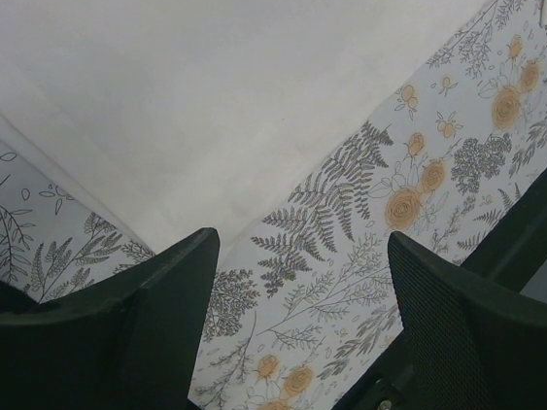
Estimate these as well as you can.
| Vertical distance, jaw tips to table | 11.4 cm |
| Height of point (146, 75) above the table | 0.0 cm |
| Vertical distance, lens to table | 23.5 cm |
